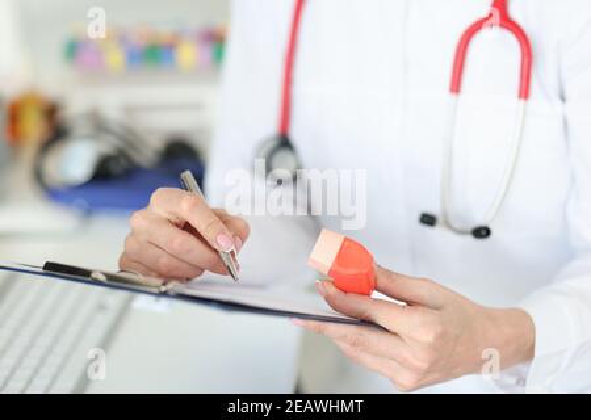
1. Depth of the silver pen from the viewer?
844 millimetres
